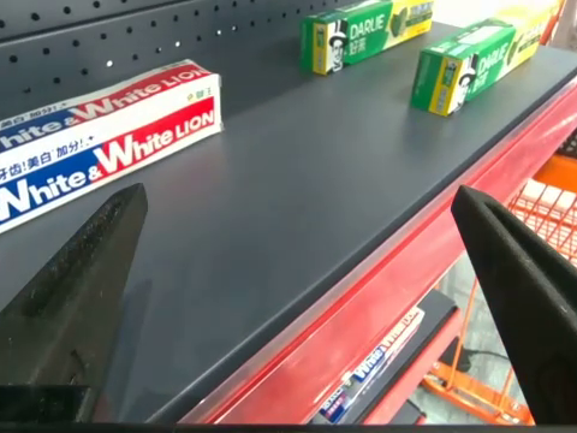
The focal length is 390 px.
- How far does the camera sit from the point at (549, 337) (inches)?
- Roughly 3 in.
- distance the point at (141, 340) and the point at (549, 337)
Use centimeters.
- It comes to 14 cm.
